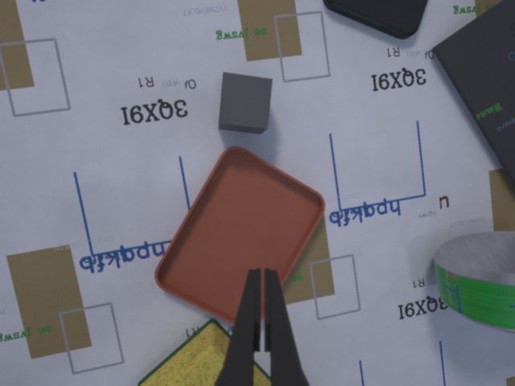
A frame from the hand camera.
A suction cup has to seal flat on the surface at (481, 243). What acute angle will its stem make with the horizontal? 0 degrees
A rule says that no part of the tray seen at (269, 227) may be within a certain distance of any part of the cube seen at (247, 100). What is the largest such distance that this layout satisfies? 1.1 cm
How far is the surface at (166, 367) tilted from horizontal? 89 degrees
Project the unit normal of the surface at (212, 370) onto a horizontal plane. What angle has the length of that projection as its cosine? 90 degrees
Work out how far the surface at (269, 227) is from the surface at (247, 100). 8.6 cm
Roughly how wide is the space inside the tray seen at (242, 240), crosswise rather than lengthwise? 7.6 cm
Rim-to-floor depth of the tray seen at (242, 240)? 0.9 cm
